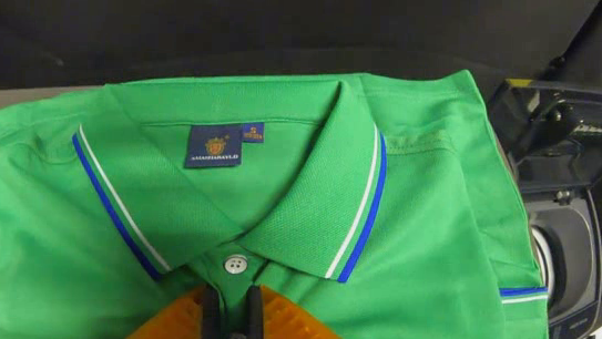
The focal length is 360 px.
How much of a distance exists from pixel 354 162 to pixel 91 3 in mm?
613

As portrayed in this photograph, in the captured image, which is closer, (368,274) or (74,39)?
(368,274)

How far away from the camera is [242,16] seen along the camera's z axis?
24.37 inches

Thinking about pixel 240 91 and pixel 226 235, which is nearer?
pixel 226 235

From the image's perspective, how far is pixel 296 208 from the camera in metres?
0.160

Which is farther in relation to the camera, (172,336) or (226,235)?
(226,235)

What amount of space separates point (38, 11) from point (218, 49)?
37.8cm

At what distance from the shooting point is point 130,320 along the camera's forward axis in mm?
126

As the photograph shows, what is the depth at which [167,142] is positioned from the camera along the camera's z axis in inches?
7.07

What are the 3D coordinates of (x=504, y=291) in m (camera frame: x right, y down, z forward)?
(0.107, 0.072, 0.154)

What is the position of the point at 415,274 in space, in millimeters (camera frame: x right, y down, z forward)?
(53, 54, 154)

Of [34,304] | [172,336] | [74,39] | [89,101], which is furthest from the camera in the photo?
[74,39]

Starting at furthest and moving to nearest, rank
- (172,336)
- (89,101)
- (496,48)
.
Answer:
(496,48)
(89,101)
(172,336)

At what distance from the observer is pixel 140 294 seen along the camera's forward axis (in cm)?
13.4

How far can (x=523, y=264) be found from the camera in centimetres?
16.5

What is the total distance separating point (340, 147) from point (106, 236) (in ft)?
0.402

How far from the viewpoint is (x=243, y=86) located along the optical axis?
0.200m

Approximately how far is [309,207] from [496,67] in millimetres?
929

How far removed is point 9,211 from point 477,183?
0.252 metres

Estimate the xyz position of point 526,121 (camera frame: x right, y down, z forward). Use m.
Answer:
(0.221, -0.047, 0.301)

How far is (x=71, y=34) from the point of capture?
555 millimetres

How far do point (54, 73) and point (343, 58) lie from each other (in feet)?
2.094

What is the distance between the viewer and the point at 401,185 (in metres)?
0.180
